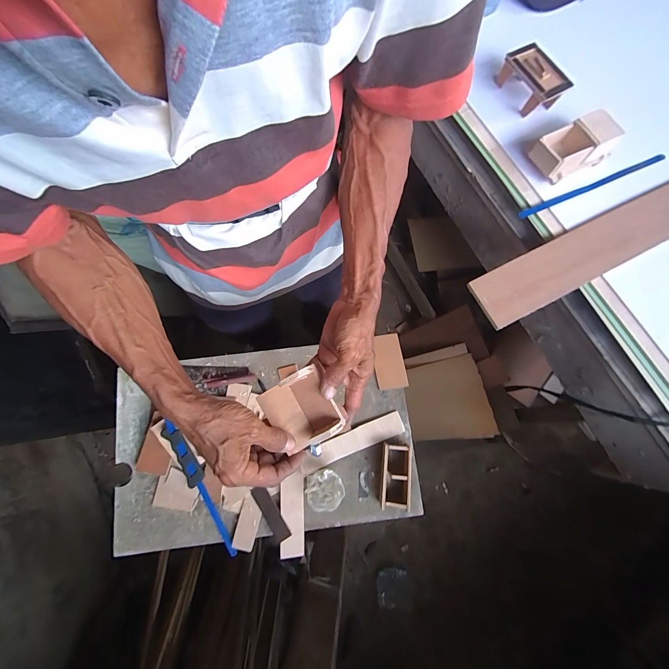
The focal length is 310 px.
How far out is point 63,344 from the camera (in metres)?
0.823

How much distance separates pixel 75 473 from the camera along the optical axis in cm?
100.7

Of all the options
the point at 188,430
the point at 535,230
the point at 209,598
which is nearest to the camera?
the point at 188,430

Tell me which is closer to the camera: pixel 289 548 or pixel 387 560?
pixel 289 548

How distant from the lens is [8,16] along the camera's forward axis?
0.114 m

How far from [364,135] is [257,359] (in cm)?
46.2

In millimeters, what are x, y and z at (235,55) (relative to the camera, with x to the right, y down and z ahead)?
(-52, -147, 163)

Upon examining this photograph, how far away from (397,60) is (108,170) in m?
0.223

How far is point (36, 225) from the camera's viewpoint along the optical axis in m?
0.246

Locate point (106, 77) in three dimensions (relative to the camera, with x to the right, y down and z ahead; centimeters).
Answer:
(-10.1, -11.4, 13.6)

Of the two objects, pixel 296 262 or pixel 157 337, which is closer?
pixel 157 337

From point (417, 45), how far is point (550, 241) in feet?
1.400

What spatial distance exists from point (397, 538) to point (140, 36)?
1309 mm

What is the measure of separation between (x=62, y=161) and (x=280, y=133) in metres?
0.140

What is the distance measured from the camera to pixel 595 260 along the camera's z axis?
0.500 metres

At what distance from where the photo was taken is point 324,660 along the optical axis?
1.890 ft

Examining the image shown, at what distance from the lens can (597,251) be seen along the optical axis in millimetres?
502

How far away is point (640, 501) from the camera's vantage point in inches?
51.34

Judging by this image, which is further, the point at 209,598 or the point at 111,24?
the point at 209,598

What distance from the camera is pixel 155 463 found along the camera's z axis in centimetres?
57.8

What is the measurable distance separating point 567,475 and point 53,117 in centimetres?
152.9

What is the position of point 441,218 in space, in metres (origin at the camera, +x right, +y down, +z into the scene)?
(0.392, -0.425, 1.132)

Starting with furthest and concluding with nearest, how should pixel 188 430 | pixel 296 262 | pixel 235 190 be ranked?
pixel 296 262 > pixel 188 430 > pixel 235 190
